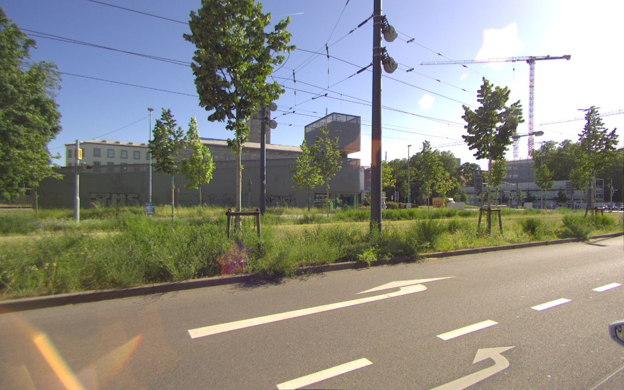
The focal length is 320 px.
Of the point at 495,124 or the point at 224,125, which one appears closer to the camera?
the point at 224,125

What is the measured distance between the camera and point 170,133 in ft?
53.2

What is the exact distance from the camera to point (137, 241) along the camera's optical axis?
21.6 feet

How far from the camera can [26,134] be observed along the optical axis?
2394 centimetres

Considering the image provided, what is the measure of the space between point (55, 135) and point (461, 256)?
35.3m

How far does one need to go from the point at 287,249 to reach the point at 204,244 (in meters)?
1.53

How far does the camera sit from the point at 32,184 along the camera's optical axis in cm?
2681

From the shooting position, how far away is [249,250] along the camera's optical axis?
21.3 feet

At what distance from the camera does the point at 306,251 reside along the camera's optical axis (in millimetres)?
6610

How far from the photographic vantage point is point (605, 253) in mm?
8867

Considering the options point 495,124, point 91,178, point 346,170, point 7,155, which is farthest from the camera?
point 346,170

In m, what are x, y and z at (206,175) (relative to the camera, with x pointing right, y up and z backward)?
(-10.32, 2.06, -30.65)

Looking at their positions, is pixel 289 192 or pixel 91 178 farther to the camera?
pixel 289 192

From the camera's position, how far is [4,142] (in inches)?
931

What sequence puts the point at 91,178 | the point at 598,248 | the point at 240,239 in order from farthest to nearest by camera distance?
the point at 91,178 > the point at 598,248 > the point at 240,239

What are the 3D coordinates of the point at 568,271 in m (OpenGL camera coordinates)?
(5.30, -1.49, -6.66)

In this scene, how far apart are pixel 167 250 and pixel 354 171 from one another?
4225 cm

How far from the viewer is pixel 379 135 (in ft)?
34.4

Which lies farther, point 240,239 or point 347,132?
point 347,132

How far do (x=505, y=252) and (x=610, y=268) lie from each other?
7.15ft

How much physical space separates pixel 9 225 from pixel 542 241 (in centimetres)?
1869

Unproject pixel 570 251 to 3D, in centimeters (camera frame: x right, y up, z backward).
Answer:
(739, -149, -924)

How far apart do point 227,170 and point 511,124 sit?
1264 inches
